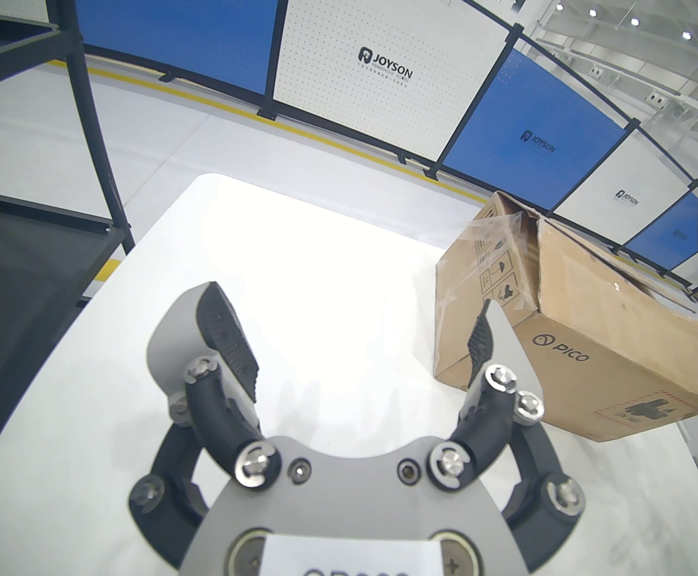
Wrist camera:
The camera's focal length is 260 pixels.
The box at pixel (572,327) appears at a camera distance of 0.215 meters.
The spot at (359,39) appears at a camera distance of 1.620 meters.
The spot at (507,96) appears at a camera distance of 1.905 meters.
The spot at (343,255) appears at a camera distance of 0.416 meters.
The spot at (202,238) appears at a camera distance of 0.341 meters.
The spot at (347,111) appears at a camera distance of 1.949 meters.
